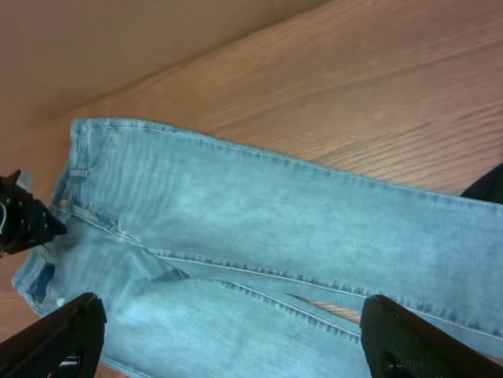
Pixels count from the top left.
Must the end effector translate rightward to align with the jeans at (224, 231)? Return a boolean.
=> false
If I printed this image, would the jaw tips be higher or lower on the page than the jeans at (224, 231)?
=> lower
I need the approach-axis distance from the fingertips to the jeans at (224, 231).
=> 15.3 in
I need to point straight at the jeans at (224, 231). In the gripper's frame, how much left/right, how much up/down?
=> left: 0.5 in, then down: 8.4 in
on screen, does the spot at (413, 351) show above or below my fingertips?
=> below
